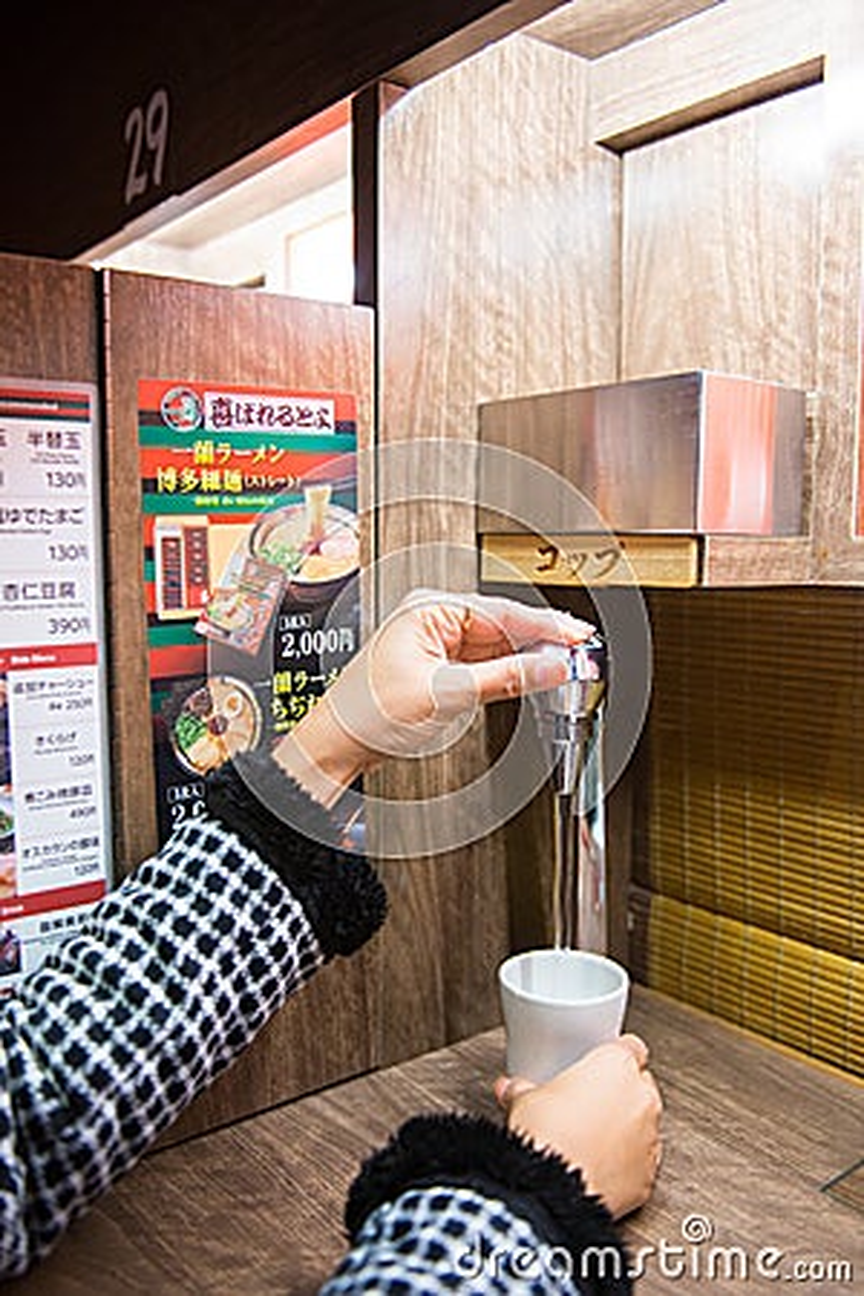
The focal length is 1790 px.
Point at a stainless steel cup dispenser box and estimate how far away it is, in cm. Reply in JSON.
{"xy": [666, 453], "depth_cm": 103.3}
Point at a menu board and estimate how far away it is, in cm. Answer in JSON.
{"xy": [243, 571], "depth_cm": 107.8}
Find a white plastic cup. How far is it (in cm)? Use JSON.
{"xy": [560, 1009], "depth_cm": 103.1}
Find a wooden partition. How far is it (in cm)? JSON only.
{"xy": [226, 358], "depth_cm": 106.4}
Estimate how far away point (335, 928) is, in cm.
92.4
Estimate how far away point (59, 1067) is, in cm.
83.4
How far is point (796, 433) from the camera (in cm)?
106.6
